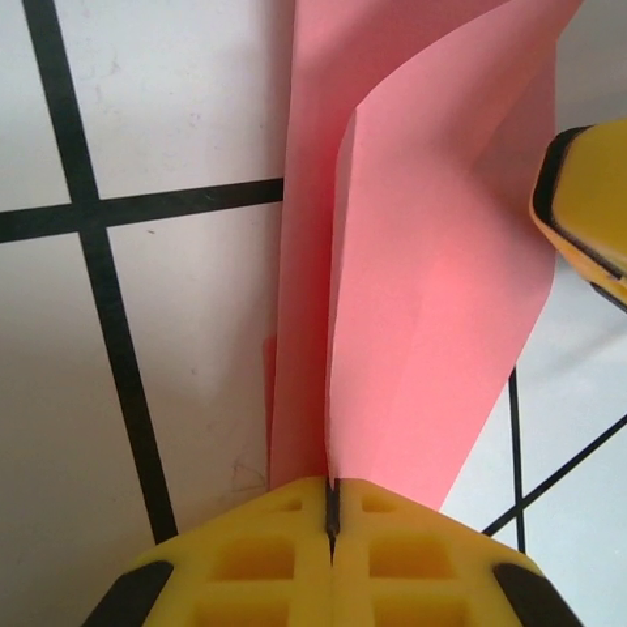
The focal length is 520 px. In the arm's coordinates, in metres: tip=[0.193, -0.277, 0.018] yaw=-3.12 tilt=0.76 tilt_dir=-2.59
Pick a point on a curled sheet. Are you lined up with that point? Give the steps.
Curled sheet: at (416, 281)
Going straight down, the gripper lands at: (302, 487)
Error right in the image ≈ 0.028 m
Error up in the image ≈ 0.039 m
Image right, in the arm's axes = (cos(yaw), sin(yaw)) = (cos(-3.12), sin(-3.12)) = (-1.000, -0.022)
Image up, in the arm's axes = (-sin(yaw), cos(yaw)) = (0.022, -1.000)
Move = error right * image right + error up * image up = 0.028 * (-1.000, -0.022) + 0.039 * (0.022, -1.000) = (-0.027, -0.040) m
Goal = tip + move = (0.193, -0.277) + (-0.027, -0.040) = (0.166, -0.317) m
Length of the move = sqrt((-0.027)^2 + (-0.040)^2) = 0.048 m
Lined up (within 0.02 m)? 0.048 >= 0.02, so no
